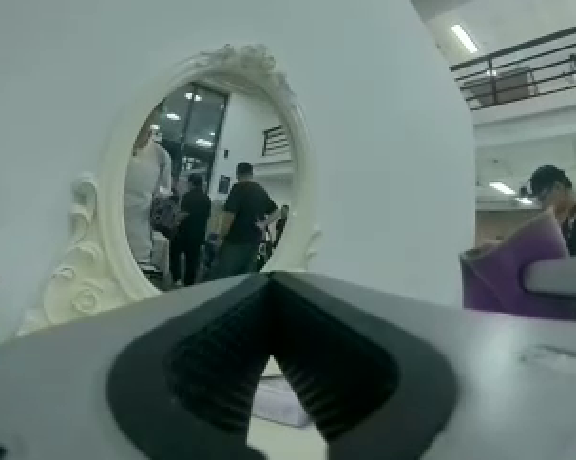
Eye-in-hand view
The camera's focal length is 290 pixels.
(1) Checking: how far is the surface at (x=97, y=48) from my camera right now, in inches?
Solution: 17.1 inches or so.
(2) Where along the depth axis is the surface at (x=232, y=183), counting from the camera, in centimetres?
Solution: Maybe 72.5 centimetres.
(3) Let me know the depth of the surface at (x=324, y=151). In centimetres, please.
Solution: That's 83.3 centimetres.
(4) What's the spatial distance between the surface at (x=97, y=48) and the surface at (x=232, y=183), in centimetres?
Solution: It comes to 45.4 centimetres.
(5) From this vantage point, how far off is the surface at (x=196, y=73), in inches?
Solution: Around 22.4 inches.
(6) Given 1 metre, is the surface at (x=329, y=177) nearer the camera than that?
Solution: yes
